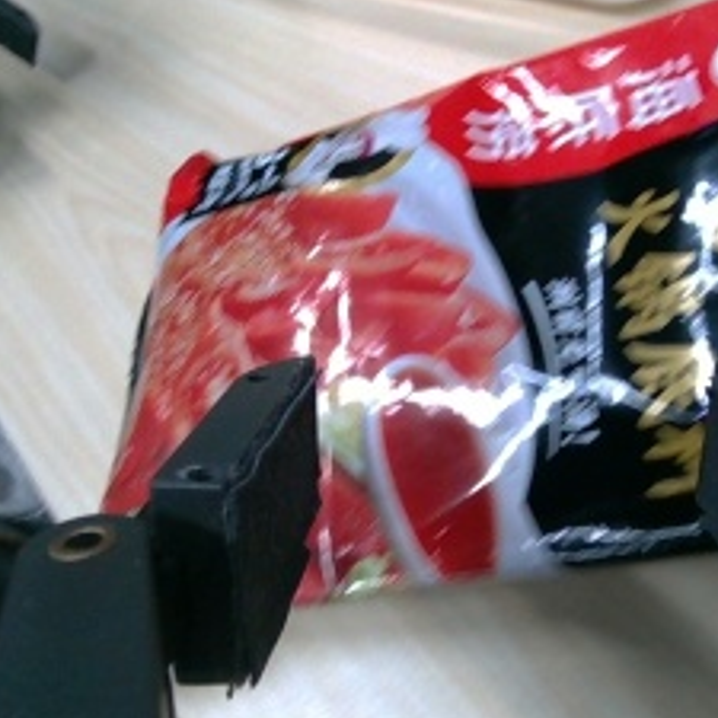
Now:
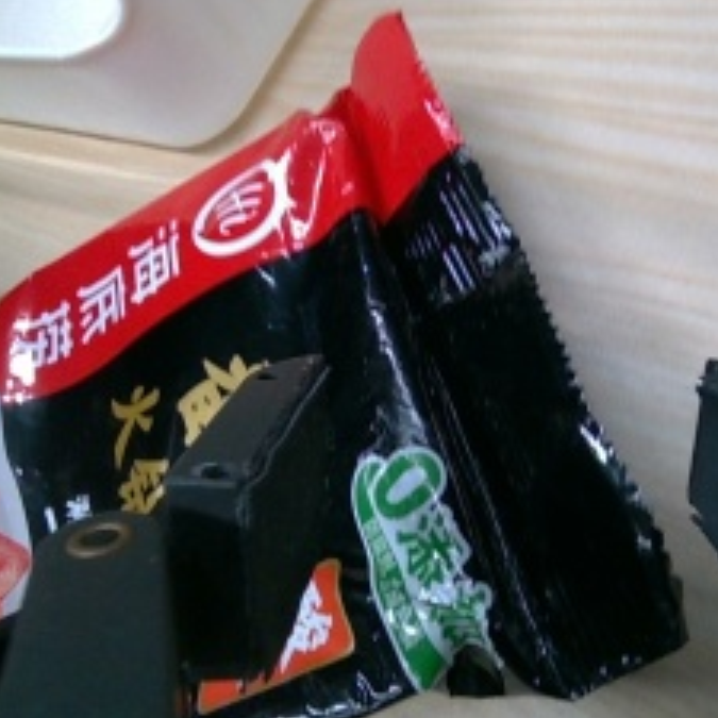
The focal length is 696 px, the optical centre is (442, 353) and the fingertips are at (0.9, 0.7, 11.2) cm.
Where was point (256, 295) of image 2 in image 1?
out of view
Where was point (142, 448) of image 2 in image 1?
[654, 242]
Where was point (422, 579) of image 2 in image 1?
out of view
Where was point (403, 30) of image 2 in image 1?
out of view
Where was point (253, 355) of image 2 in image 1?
out of view
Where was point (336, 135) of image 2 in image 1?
out of view
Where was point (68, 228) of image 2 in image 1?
[458, 64]
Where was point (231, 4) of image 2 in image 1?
out of view
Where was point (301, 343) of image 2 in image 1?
out of view
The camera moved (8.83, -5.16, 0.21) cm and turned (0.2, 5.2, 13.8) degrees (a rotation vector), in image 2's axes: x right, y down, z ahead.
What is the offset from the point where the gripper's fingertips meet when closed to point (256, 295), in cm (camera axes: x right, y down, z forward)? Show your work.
Match in image 1: out of view, so can't triangulate
Depth by eye ≈ 15.0 cm
Right of the camera = (x - centre x) × depth / focal length = (256 - 442) × 15.0 / 696 = -4.0 cm
Down from the camera = (y - centre y) × depth / focal length = (295 - 353) × 15.0 / 696 = -1.2 cm
From the fingertips = (right, down, depth) - fingertips = (-4.0, -1.2, 15.0) - (0.9, 0.7, 11.2) = (-4.9, -1.9, 3.8) cm
Is that point where the fingertips would close? no
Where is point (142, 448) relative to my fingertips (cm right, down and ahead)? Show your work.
Match in image 1: (654, 242)
Lens distortion: small
With the camera's turn undone = (654, 242) rotated by (-0.2, -5.2, -13.8) degrees = (556, 208)
Parallax in x = 556 - 142 = 414 px
Pixels from centre = 556 - 442 = 114 px
Depth = (focal length × move right - pixels from centre × move ahead) / parallax = (696 × 8.83 - 114 × 0.21) / 414 = (6145.68 - 23.94) / 414 = 6121.74 / 414 = 14.8 cm
Right of the camera = (x - centre x) × depth / focal length = (142 - 442) × 14.8 / 696 = -6.4 cm
Down from the camera = (y - centre y) × depth / focal length = (448 - 353) × 14.8 / 696 = 2.0 cm
From the fingertips = (right, down, depth) - fingertips = (-6.4, 2.0, 14.8) - (0.9, 0.7, 11.2) = (-7.3, 1.3, 3.6) cm
Is that point where the fingertips would close? no
